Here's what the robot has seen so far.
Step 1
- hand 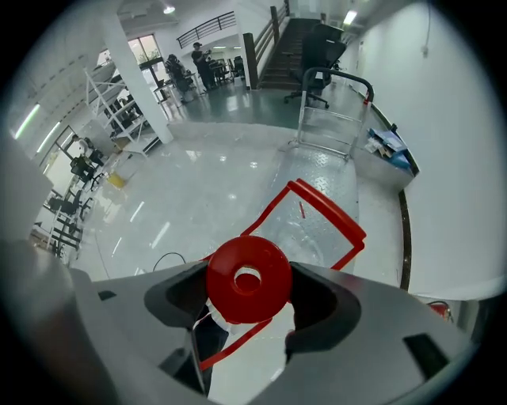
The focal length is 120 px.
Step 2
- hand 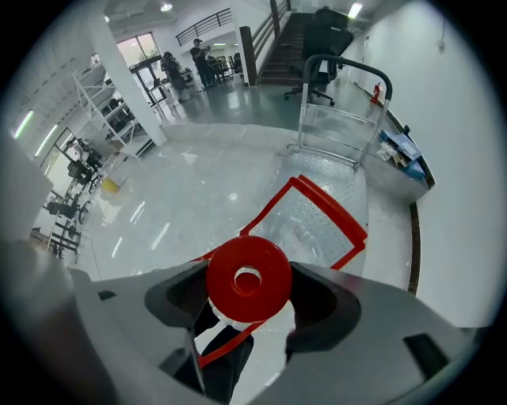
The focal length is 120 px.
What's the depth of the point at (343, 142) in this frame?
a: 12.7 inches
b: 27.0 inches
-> b
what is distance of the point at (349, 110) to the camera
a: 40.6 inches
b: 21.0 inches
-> a
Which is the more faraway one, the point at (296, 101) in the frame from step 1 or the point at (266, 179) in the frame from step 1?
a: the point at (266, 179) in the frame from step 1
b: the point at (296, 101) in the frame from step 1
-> b
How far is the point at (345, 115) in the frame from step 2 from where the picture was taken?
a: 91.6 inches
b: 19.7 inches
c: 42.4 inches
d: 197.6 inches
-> b
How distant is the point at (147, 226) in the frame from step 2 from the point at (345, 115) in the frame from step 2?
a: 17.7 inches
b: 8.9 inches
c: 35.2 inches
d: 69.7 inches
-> d
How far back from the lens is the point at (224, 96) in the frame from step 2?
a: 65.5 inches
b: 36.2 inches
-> a
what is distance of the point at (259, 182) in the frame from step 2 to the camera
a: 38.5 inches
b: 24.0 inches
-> a
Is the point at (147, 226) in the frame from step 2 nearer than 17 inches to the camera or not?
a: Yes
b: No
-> b
